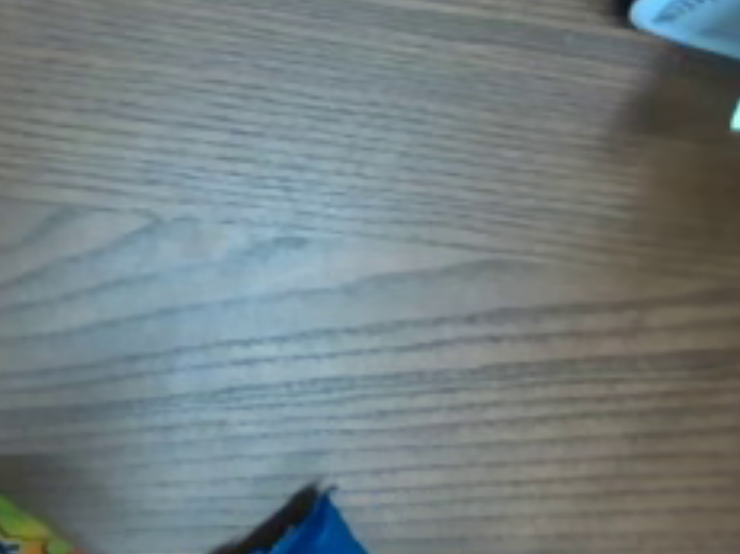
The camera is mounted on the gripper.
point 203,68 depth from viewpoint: 38.0 centimeters.
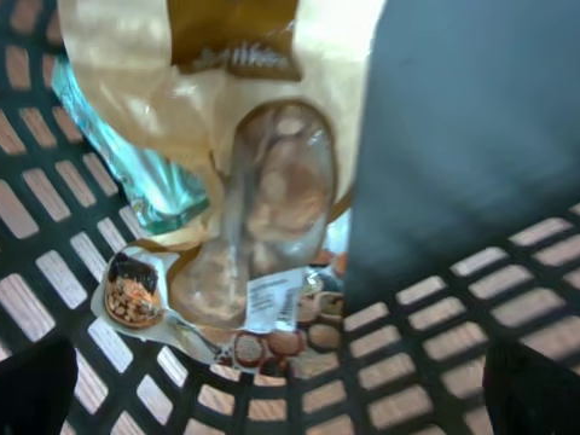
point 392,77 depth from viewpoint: 22.7 centimeters.
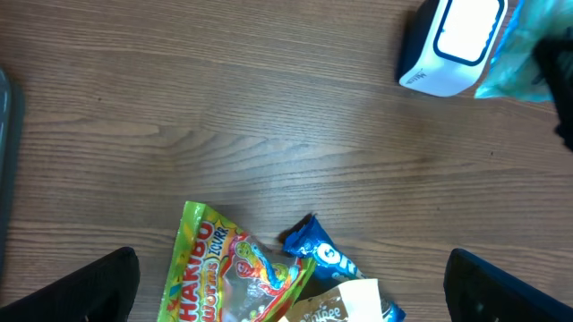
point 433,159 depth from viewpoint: 42.1 centimeters.
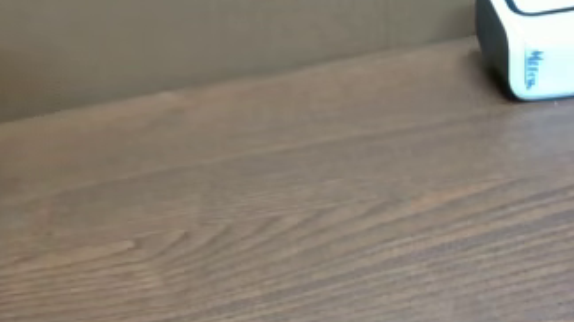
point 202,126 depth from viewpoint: 54.1 centimeters.
